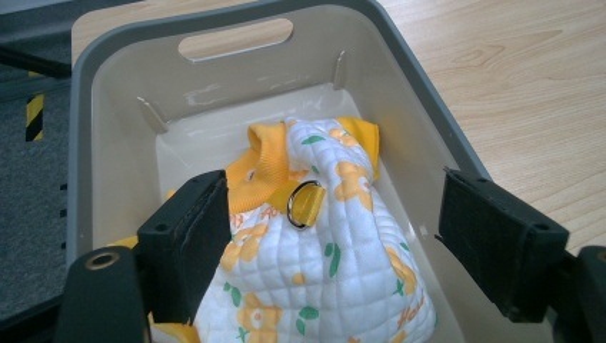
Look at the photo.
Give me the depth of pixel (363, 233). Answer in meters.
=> 0.130
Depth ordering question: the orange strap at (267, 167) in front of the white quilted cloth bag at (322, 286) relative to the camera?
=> No.
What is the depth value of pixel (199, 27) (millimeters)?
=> 203
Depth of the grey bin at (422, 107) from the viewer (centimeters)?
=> 18.2
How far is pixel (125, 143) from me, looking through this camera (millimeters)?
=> 205
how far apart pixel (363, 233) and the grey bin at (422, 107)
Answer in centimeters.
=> 9.3
